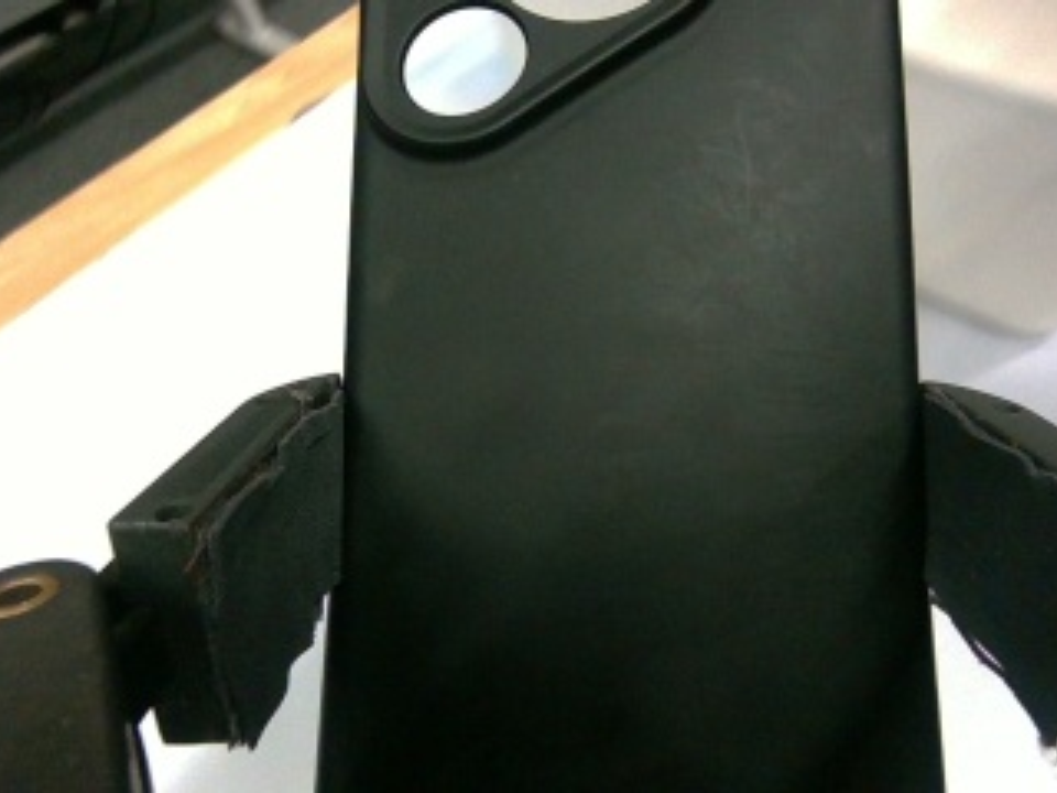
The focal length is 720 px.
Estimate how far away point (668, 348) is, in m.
0.099
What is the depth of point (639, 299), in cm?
10.0
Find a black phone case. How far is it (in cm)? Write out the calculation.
Position in the image: (629, 603)
Endpoints: (351, 394), (916, 394)
Apparent size = 916 - 351 = 565 px
Real size ≈ 7.7 cm
Distance = focal length * real size / apparent size = 720 * 7.7 / 565 = 9.8 cm
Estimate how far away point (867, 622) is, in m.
0.092
